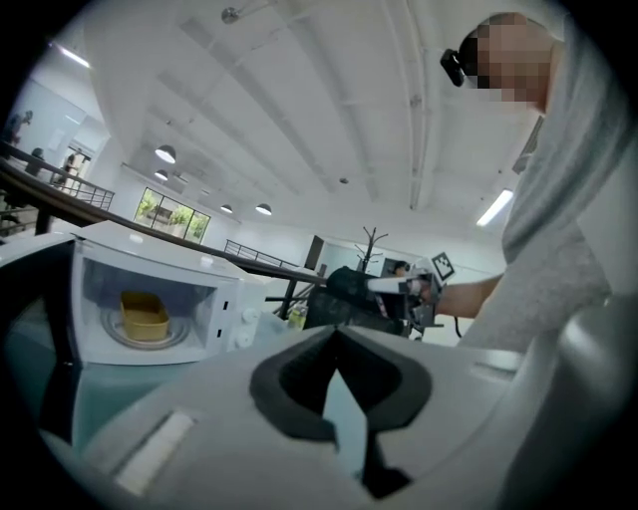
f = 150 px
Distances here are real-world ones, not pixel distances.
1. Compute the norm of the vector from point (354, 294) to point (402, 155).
3.09 m
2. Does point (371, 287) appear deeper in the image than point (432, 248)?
No
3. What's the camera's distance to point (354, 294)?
0.79 m
